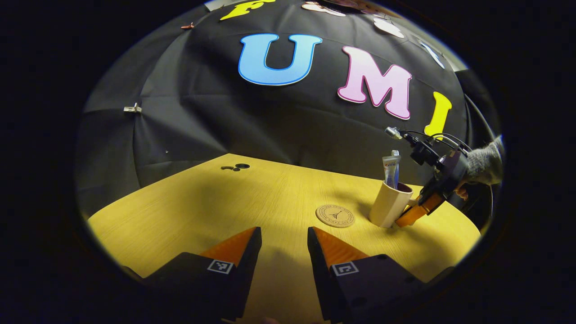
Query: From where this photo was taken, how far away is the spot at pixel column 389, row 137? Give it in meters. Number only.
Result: 0.505
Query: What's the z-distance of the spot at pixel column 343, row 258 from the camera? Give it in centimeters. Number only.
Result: 8.0
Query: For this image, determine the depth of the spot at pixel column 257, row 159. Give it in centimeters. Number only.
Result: 66.1
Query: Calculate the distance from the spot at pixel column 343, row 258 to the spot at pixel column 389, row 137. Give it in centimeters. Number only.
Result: 62.2
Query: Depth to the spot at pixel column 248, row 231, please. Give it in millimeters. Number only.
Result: 127
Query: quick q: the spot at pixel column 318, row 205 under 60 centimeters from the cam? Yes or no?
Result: yes
